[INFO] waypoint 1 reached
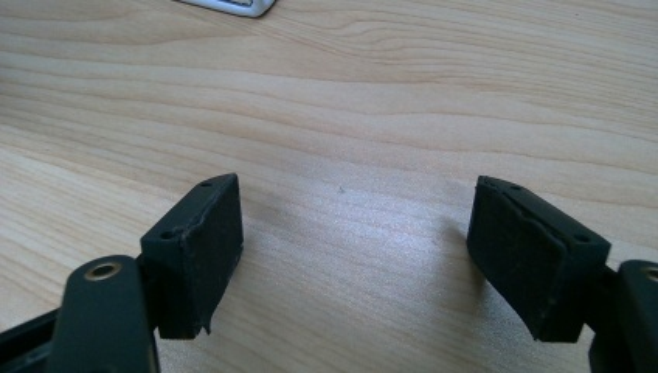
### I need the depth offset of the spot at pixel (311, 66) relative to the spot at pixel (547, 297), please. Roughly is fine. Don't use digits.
Seventy-eight millimetres.

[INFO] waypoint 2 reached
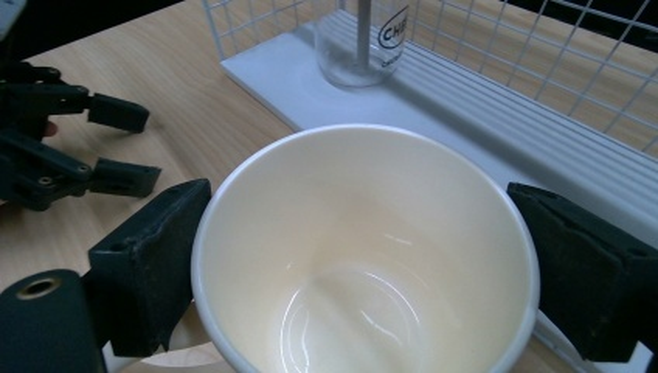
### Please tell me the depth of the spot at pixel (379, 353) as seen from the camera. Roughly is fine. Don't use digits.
One hundred nine millimetres.

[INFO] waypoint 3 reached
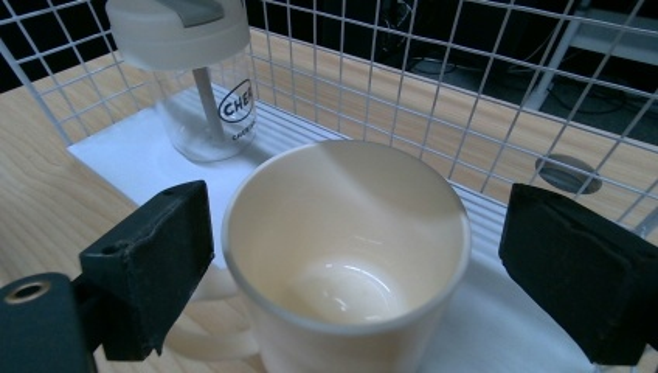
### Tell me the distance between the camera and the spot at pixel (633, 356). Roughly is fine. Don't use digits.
Sixty-six millimetres.

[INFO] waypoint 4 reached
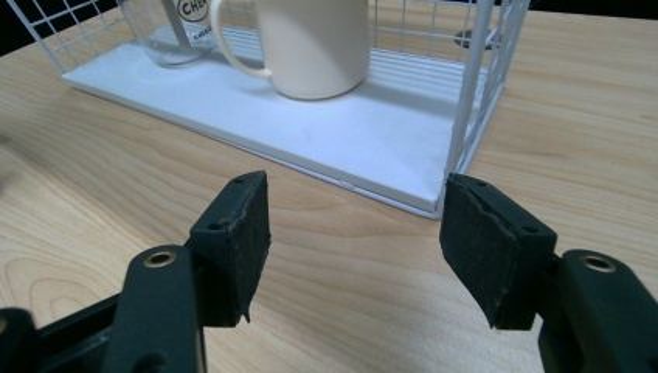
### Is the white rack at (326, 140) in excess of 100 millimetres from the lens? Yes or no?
Yes.

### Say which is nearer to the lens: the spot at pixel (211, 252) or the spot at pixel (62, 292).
The spot at pixel (211, 252).

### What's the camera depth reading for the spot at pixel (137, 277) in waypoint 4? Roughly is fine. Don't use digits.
Sixty-one millimetres.

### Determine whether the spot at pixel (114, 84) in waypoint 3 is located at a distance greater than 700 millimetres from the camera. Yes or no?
No.

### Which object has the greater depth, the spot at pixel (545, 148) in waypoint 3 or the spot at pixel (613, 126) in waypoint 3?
The spot at pixel (613, 126) in waypoint 3.

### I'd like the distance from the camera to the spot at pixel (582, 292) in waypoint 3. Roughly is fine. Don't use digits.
Sixty-nine millimetres.

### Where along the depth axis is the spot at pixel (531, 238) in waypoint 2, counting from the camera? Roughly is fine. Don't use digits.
Eighty-two millimetres.

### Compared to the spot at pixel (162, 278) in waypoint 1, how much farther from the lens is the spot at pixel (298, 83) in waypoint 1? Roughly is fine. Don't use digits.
Seventy-four millimetres.

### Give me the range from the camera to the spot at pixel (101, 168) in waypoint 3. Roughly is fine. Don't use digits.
Two hundred sixty-nine millimetres.

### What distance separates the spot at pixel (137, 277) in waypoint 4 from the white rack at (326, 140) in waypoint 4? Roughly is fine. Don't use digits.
One hundred seventy-four millimetres.

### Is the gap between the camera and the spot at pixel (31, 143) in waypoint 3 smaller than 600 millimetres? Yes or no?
Yes.

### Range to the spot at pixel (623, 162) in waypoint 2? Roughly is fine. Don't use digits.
Two hundred nineteen millimetres.

